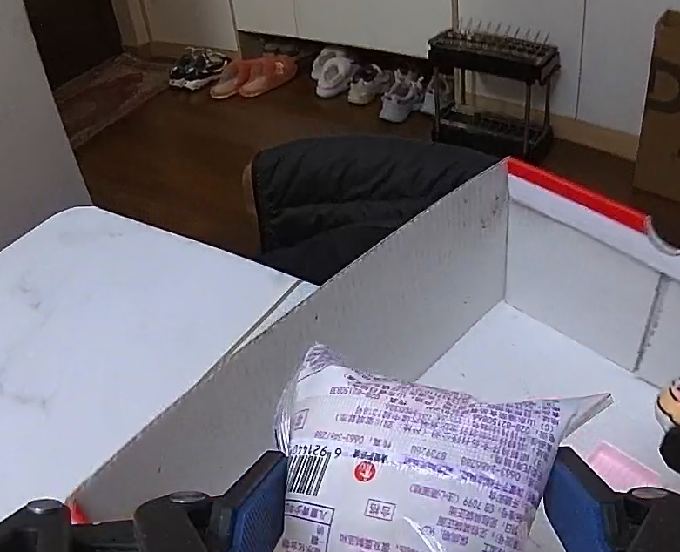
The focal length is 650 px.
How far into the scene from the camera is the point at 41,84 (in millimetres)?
1160

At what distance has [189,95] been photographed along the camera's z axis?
8.386ft

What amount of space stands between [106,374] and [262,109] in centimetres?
205.6

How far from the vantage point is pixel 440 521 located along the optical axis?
0.403 feet

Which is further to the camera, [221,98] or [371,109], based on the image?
[221,98]

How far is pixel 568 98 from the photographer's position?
1834 mm

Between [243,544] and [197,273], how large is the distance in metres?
0.386

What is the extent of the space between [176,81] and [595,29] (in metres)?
1.674

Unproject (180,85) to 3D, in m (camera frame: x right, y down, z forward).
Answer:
(-0.665, -0.778, 2.551)

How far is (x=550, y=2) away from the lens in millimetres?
1669

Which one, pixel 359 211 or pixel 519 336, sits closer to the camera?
pixel 519 336

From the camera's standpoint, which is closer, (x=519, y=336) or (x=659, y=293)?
(x=659, y=293)

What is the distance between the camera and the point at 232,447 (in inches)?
10.93

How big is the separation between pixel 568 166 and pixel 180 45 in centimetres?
187.2

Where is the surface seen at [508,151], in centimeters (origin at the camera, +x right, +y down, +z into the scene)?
(49.4, -37.7, 187.7)

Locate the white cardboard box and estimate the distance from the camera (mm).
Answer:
(389,285), 319 mm

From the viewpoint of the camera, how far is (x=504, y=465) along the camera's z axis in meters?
0.128

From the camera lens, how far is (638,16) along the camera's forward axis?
60.17 inches

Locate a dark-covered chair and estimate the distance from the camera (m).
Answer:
(356, 188), 0.512 m
